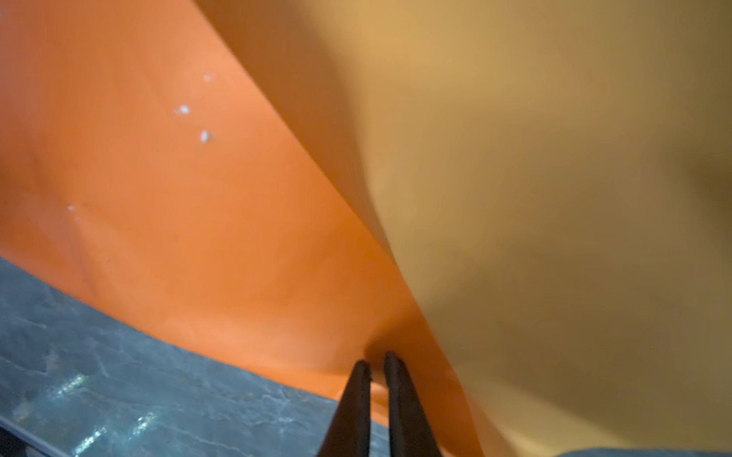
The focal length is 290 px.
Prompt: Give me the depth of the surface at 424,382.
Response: About 0.094 m

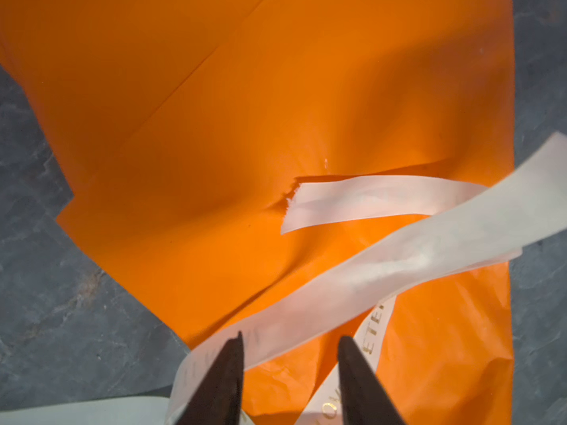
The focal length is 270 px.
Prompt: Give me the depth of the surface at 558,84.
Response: About 0.206 m

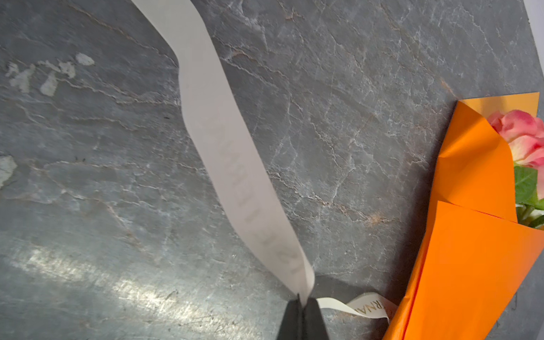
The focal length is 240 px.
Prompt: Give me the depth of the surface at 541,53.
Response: About 0.336 m

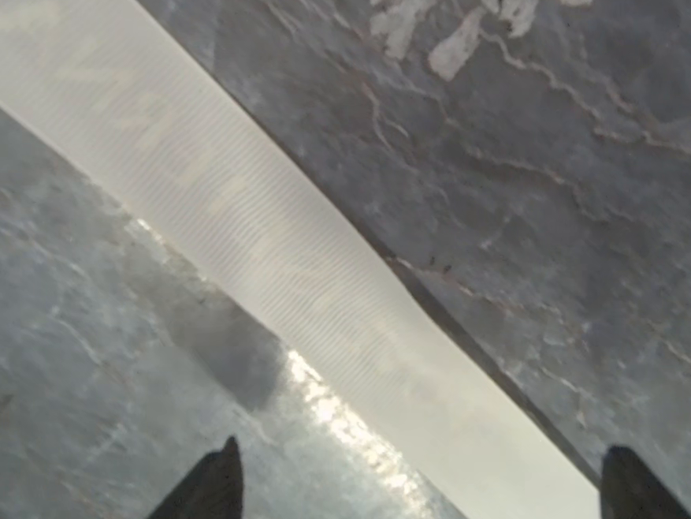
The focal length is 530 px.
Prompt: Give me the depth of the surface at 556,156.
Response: About 0.092 m

